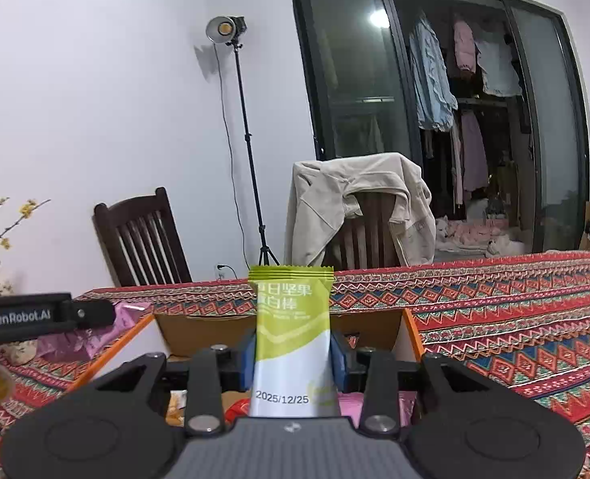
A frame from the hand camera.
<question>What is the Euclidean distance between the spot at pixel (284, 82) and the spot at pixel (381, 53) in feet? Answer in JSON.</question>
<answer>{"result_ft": 2.3}</answer>
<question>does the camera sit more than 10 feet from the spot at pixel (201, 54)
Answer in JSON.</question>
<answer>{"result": false}</answer>
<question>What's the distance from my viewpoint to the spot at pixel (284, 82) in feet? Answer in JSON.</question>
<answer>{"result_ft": 5.5}</answer>
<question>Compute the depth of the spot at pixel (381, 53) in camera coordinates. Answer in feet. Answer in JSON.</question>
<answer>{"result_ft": 5.5}</answer>
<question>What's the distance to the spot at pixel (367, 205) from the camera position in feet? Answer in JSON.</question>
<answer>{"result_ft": 3.6}</answer>
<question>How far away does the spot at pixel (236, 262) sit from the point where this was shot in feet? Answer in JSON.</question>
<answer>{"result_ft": 5.7}</answer>
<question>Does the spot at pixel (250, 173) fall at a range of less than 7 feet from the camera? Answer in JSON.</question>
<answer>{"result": true}</answer>
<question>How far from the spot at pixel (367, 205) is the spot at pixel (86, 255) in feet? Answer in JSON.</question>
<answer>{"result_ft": 3.2}</answer>
